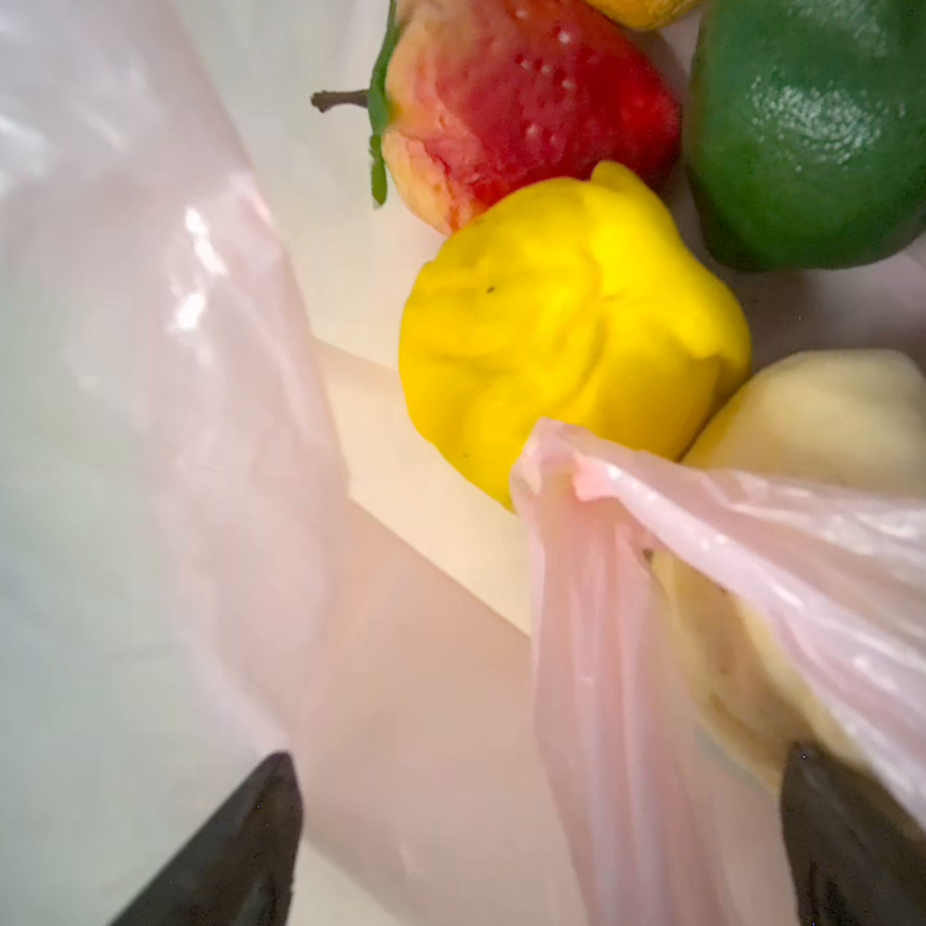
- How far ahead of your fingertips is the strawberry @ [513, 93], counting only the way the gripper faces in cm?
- About 8.6 cm.
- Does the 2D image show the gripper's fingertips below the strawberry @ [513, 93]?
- Yes.
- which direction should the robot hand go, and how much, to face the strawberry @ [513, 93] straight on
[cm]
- 0.2 cm to the left, 8.6 cm up.
